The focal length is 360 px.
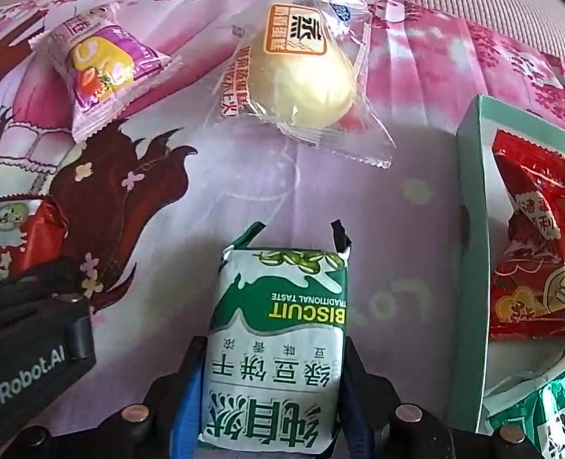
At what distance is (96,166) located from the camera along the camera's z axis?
0.479ft

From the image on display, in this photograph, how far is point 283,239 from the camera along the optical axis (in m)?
0.133

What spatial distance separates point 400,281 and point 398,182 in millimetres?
46

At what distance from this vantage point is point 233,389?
8.8 centimetres

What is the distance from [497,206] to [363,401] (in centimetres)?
11.5

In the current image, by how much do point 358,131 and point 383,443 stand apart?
5.19 inches

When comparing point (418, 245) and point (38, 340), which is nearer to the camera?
point (38, 340)

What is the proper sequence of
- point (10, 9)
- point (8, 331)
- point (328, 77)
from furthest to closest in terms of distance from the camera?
1. point (10, 9)
2. point (328, 77)
3. point (8, 331)

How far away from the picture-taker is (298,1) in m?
0.136

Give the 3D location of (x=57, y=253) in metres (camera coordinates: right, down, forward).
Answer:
(-0.091, 0.008, 0.124)

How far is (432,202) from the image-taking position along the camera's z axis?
14.4 cm

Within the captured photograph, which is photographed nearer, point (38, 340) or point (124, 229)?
point (38, 340)

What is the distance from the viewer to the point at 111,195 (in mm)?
139

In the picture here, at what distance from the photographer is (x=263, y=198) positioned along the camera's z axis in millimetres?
141

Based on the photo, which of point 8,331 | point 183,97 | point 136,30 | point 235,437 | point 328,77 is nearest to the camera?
point 8,331

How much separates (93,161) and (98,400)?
105 mm

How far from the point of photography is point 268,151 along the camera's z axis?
0.499 feet

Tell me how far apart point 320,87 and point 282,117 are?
0.062 ft

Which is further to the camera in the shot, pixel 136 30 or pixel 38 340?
pixel 136 30

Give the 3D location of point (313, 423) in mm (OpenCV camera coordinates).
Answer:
(9, 51, 85)

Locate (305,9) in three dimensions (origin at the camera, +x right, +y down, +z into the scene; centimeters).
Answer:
(1.0, -9.5, 13.2)

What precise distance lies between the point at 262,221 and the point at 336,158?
0.046m

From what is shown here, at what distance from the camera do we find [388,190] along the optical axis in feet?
0.478
